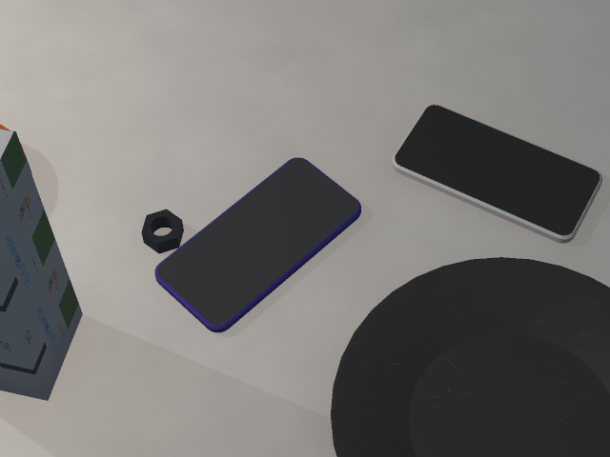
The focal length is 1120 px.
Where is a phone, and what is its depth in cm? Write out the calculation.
Location: (498, 172)
Edges: (408, 132), (587, 210)
Apparent size = sqrt((587 - 408)^2 + (210 - 132)^2) = 195 px
Physical size ≈ 14.2 cm
Distance from the camera = focal length * physical size / apparent size = 1120 * 14.2 / 195 = 81.6 cm
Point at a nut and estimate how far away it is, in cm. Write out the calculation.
Location: (162, 222)
Edges: (143, 237), (182, 225)
Apparent size = sqrt((182 - 143)^2 + (237 - 225)^2) = 41 px
Physical size ≈ 2.8 cm
Distance from the camera = focal length * physical size / apparent size = 1120 * 2.8 / 41 = 76.5 cm
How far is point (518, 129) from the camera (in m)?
0.84
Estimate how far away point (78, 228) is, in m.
0.80
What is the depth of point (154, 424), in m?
0.71
